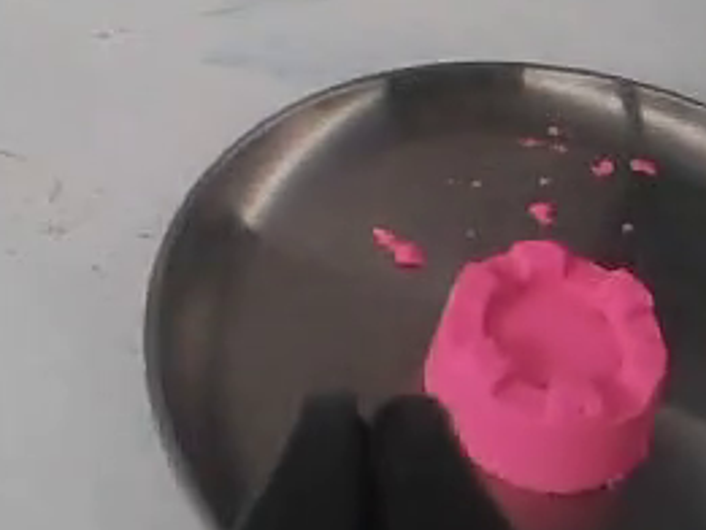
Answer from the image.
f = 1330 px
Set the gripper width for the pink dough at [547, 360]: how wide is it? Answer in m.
0.059

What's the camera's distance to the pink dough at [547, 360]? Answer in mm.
358

